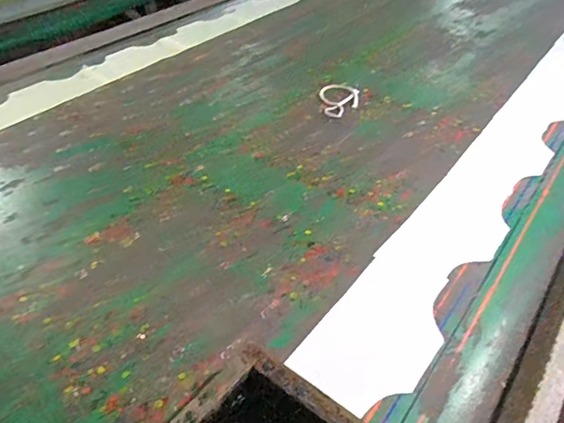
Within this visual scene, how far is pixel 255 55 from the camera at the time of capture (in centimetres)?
119.7

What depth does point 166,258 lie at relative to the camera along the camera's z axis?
0.68m

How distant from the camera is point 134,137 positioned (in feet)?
3.00

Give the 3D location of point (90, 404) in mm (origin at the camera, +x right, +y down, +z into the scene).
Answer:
(-212, 213, 512)

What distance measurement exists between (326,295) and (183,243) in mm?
234

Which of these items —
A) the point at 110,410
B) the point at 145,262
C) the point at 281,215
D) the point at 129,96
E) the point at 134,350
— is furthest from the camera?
the point at 129,96

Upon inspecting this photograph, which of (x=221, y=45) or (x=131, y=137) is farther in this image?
(x=221, y=45)

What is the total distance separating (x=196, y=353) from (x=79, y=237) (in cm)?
28.7

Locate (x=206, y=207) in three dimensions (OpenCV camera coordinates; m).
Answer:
(-0.125, -0.006, 0.758)

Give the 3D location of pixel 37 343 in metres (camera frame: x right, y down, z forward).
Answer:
(-0.299, 0.162, 0.567)

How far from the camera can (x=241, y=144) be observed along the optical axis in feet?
2.94

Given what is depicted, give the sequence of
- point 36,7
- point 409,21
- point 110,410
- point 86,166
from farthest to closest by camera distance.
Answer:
1. point 36,7
2. point 409,21
3. point 86,166
4. point 110,410

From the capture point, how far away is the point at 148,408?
507 mm

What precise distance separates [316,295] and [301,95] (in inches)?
22.15

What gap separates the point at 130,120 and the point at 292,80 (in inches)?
14.90

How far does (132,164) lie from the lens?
85.1 cm

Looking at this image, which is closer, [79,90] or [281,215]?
[281,215]

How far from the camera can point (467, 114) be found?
967 mm

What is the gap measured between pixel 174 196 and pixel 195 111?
0.27 metres

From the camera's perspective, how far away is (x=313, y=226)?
731mm

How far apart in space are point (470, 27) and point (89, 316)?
54.91 inches

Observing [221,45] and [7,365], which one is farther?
[221,45]

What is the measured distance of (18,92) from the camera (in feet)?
3.46
